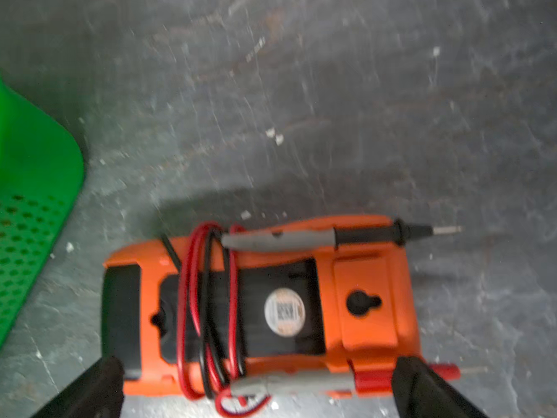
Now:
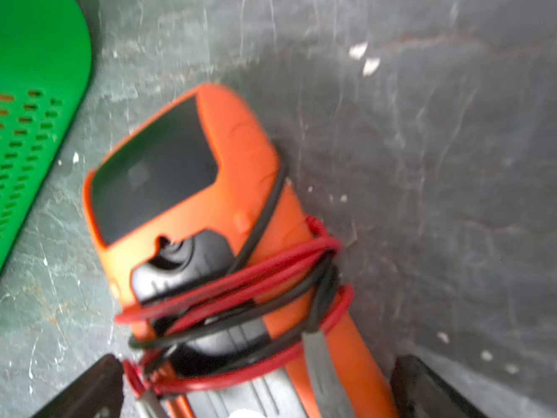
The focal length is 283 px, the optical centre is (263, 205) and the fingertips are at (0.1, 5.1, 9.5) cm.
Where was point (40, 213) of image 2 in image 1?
[31, 308]
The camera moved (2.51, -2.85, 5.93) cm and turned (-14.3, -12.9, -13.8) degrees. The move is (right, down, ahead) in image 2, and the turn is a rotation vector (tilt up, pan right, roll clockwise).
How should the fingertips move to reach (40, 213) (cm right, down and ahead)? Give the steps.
Same point in image 1: (31, 308)
Lens distortion: small
Without the rotation = (31, 308) rotated by (14.3, 12.9, 13.8) degrees = (121, 184)
Parallax in x = 121 - 40 = 81 px
Pixels from centre = 121 - 263 = -142 px
Depth = (focal length · move right - pixels from centre · move ahead) / parallax = (283 · 2.51 - (-142) · 5.93) / 81 = (710.33 - (-842.06)) / 81 = 1552.39 / 81 = 19.2 cm
Right of the camera = (x - centre x) · depth / focal length = (40 - 263) · 19.2 / 283 = -15.1 cm
Down from the camera = (y - centre y) · depth / focal length = (213 - 205) · 19.2 / 283 = 0.5 cm
From the fingertips = (right, down, depth) - fingertips = (-15.1, 0.5, 19.2) - (0.1, 5.1, 9.5) = (-15.2, -4.6, 9.7) cm
If I closed now, would that point be between the fingertips? no
